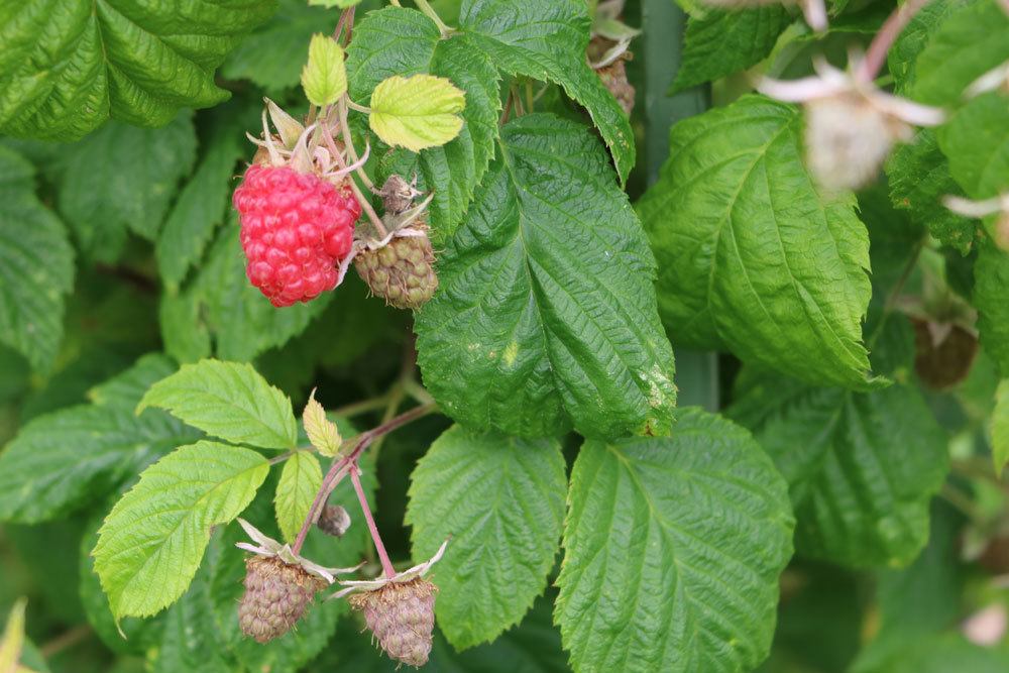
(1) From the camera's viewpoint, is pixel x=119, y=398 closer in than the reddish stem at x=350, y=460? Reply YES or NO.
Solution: NO
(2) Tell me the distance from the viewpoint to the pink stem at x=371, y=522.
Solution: around 25 cm
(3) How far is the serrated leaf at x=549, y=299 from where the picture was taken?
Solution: around 26 cm
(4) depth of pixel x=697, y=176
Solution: around 27 cm
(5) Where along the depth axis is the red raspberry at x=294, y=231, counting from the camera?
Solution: around 23 cm
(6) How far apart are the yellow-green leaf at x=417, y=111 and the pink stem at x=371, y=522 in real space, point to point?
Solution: around 7 cm
